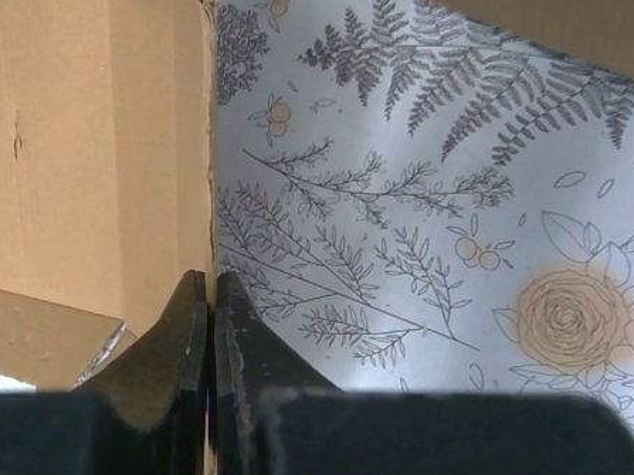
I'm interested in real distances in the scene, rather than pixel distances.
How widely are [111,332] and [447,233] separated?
0.557 feet

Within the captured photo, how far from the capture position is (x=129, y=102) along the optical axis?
25.8 cm

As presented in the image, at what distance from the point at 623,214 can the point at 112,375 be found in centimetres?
24.2

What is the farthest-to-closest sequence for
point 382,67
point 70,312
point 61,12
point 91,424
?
point 70,312, point 382,67, point 61,12, point 91,424

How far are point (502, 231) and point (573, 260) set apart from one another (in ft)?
0.10

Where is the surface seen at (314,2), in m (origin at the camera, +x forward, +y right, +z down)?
(0.295, -0.002, -0.114)

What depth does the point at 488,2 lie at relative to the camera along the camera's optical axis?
250mm

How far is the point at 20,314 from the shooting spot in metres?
0.32

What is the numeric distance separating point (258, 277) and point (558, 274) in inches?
5.08

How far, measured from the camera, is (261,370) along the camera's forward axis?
0.09 m

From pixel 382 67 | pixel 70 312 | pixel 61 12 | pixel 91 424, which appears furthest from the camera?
pixel 70 312

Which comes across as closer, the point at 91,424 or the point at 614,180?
the point at 91,424

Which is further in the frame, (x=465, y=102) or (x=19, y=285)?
(x=19, y=285)

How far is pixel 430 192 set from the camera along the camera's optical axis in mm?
283

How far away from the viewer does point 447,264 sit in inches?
11.07

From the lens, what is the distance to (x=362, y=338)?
0.29 m

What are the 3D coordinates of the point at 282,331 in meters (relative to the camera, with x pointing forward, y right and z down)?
(0.295, -0.017, 0.044)

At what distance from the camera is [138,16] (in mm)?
241

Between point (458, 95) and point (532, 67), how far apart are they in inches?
1.24

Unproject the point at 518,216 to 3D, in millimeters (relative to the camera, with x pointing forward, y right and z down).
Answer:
(276, 84, -9)

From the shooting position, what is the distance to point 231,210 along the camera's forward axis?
0.30 meters

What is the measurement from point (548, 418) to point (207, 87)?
0.413ft

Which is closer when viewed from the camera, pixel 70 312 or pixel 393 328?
pixel 393 328
